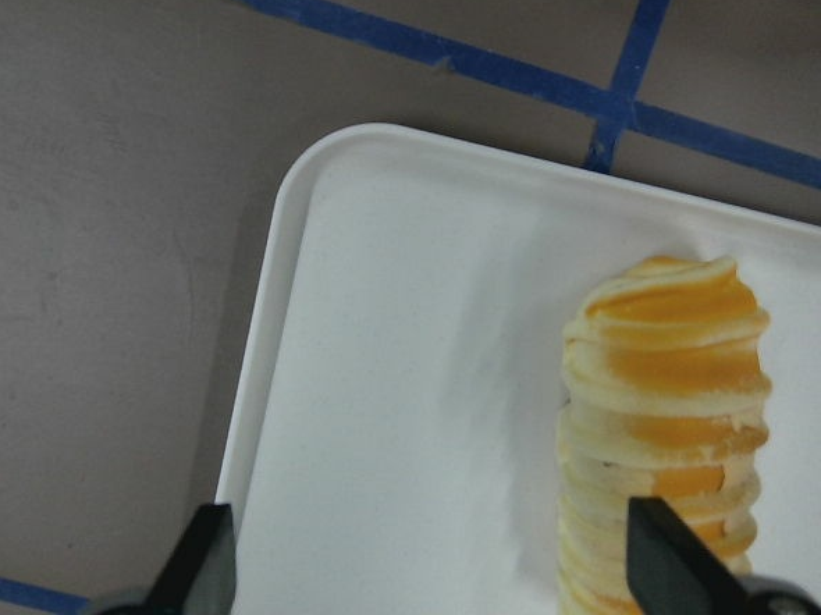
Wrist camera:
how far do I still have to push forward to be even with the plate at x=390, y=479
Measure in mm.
82
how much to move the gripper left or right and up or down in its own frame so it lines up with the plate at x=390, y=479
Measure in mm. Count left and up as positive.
(8, -26)
